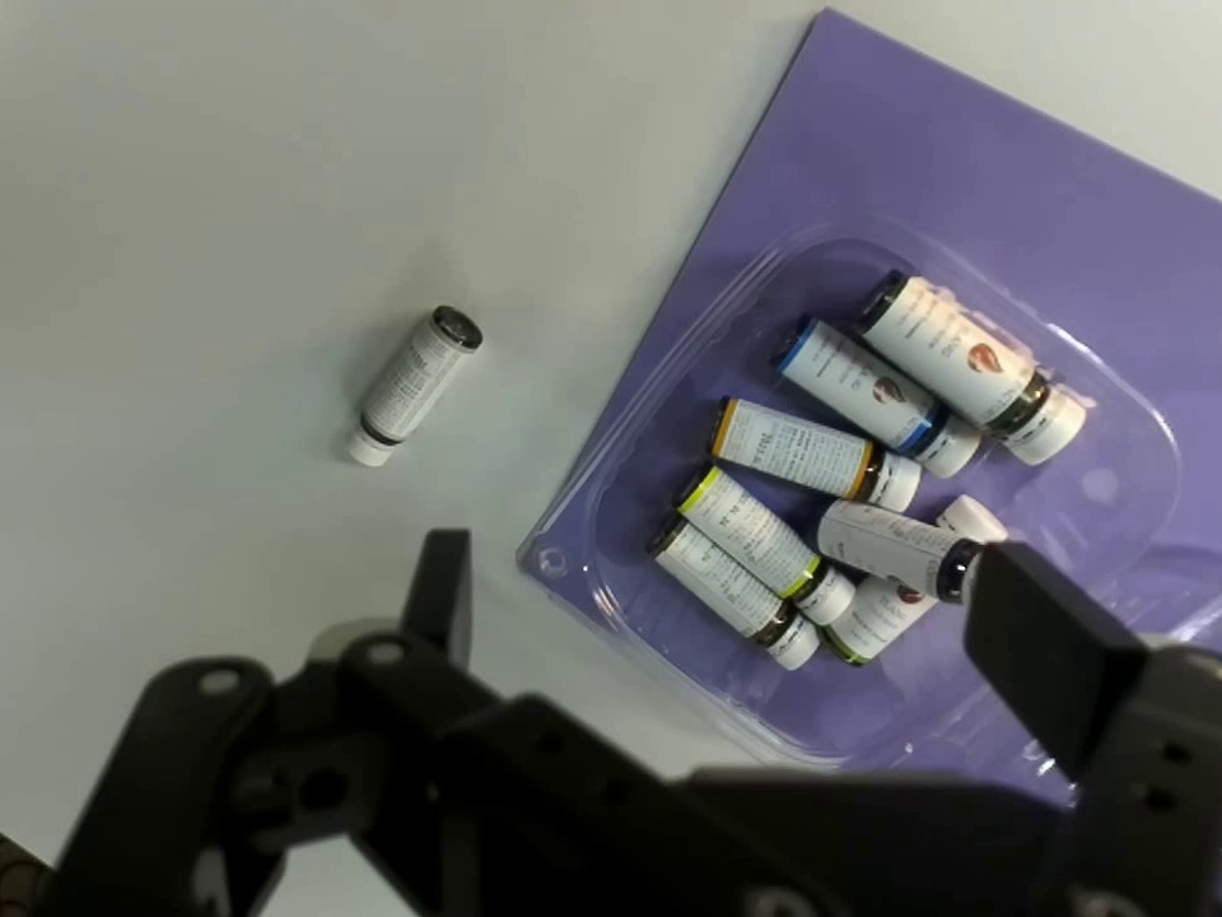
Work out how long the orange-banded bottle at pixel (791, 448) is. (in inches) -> At its longest, the orange-banded bottle at pixel (791, 448) measures roughly 3.0 inches.
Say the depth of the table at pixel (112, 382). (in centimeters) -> The camera is separated from the table at pixel (112, 382) by 46.6 centimeters.
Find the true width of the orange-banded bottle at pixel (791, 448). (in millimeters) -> Side to side, the width of the orange-banded bottle at pixel (791, 448) is about 25 millimeters.
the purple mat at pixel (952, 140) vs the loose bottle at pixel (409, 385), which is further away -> Given the purple mat at pixel (952, 140) and the loose bottle at pixel (409, 385), the farther one from the lens is the loose bottle.
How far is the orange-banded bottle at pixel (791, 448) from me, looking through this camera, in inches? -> From where the picture was taken, the orange-banded bottle at pixel (791, 448) is about 13.9 inches away.
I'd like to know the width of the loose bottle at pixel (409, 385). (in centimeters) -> To fit around the loose bottle at pixel (409, 385), the fingers should spread 2.8 centimeters.
